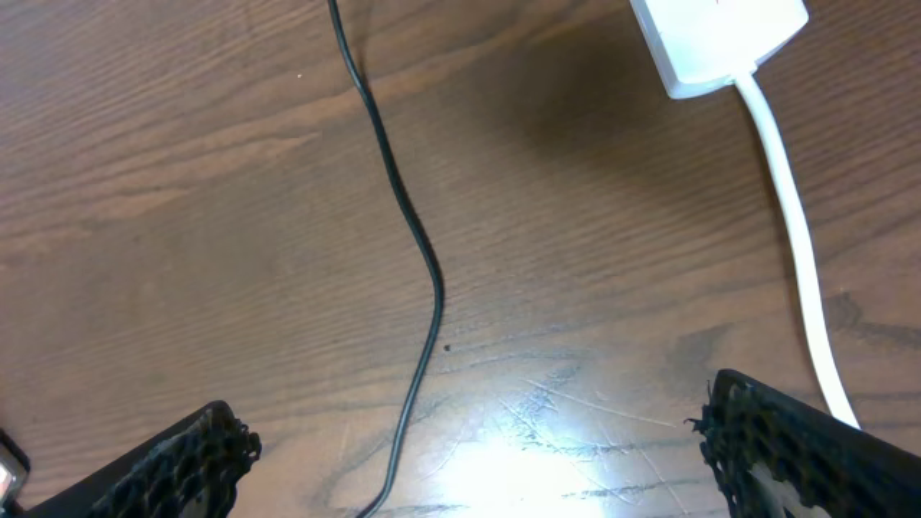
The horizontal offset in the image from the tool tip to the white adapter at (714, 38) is 4.7 in to the right.
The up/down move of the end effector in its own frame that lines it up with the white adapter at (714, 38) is 2.9 in up.
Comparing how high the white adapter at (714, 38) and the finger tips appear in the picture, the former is higher.
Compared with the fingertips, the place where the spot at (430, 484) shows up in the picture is lower.
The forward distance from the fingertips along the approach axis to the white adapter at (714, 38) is 6.7 in.
